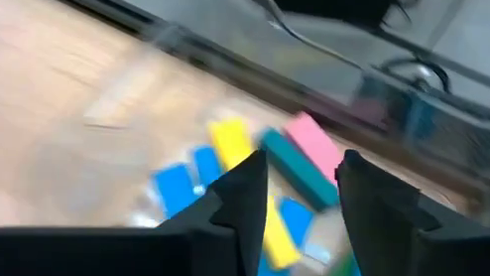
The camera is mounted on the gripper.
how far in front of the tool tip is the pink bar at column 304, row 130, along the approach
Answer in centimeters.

13.7

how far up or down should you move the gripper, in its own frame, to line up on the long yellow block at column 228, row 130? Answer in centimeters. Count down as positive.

4.9

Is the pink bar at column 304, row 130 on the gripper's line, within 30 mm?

no

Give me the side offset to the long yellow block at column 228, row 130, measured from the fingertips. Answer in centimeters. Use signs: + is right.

-4.7

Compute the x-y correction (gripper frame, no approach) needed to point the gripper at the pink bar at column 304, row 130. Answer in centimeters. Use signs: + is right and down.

(1.1, 5.3)

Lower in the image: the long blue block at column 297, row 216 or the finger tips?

the long blue block at column 297, row 216

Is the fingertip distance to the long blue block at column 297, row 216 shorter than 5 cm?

no

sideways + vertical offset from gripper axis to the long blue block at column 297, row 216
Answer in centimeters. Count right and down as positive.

(0.3, 9.3)

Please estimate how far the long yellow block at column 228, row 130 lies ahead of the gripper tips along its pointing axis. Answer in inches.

5.0

